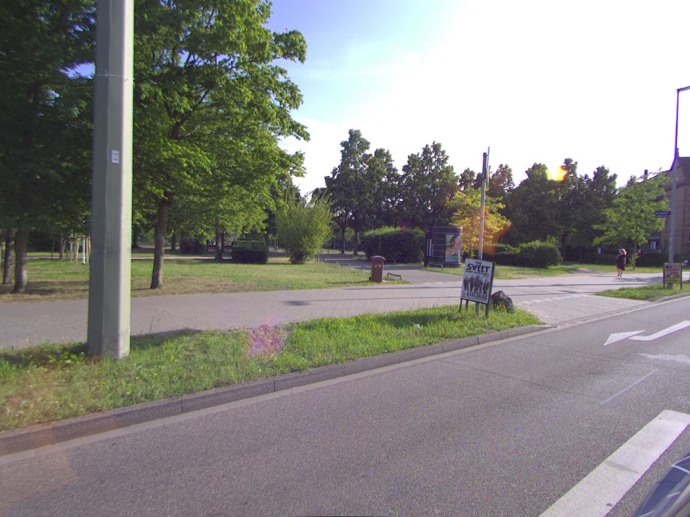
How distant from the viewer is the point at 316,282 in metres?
13.6

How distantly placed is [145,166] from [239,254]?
17592 mm

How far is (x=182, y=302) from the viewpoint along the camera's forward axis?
347 inches

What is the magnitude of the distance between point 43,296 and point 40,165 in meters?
2.60

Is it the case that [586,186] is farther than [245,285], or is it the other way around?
[586,186]

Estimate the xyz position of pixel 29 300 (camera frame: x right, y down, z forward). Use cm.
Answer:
(-614, 80, 829)

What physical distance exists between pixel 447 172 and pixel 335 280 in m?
38.2

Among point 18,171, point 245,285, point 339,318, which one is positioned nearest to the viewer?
point 339,318

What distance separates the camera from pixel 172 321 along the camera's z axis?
22.7ft

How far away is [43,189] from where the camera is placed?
29.4 ft

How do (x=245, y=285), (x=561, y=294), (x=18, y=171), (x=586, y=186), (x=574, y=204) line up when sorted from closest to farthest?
(x=18, y=171)
(x=245, y=285)
(x=561, y=294)
(x=586, y=186)
(x=574, y=204)

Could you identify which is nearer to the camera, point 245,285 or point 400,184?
point 245,285

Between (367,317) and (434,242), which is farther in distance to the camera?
(434,242)

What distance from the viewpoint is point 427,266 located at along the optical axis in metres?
25.4

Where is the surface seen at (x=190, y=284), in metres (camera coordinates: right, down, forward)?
(-4.44, 0.71, 12.26)

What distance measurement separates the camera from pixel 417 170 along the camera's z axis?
167ft

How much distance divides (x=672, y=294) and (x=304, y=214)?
1906 cm

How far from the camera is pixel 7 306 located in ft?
24.7

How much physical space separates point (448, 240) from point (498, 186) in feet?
98.6

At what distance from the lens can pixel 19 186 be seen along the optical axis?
9.36 metres

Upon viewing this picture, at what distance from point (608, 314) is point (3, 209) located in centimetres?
1434

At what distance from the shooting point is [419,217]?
48.1m

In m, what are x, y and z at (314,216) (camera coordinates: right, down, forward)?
(-2.13, -2.79, 29.66)
